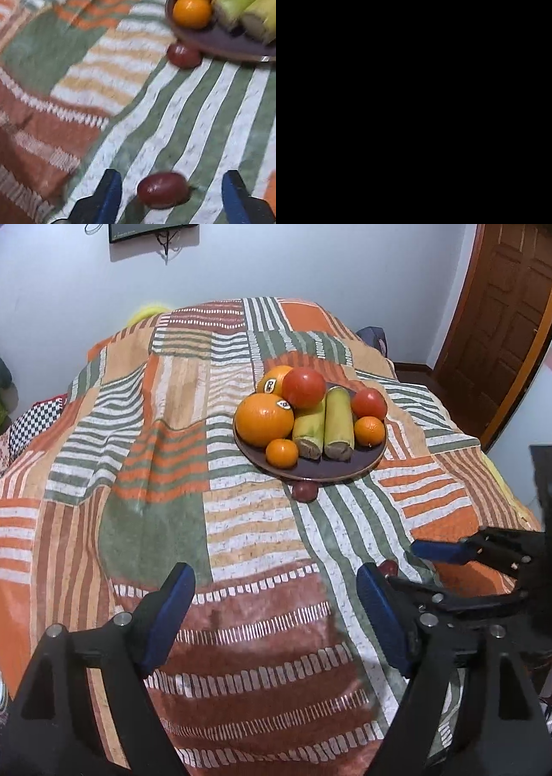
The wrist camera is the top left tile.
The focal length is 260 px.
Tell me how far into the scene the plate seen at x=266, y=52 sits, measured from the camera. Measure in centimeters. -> Maybe 18.1 cm.
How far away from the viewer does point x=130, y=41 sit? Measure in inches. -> Maybe 9.6 in.
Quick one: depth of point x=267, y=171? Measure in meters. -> Roughly 0.131 m.
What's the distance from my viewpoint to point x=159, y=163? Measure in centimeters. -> The depth is 15.5 cm.
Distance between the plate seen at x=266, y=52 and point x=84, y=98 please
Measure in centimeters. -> Best guess: 15.0 cm.
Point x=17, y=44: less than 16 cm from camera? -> no
